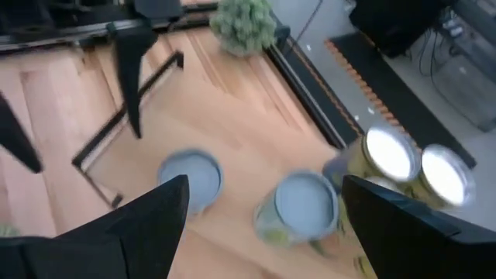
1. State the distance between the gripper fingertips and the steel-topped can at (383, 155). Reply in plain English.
Measured from the fingertips, the steel-topped can at (383, 155) is 21.5 cm away.
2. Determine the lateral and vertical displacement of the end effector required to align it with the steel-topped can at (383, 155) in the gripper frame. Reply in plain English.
The alignment correction needed for the steel-topped can at (383, 155) in the gripper's frame is 13.9 cm right and 5.5 cm down.
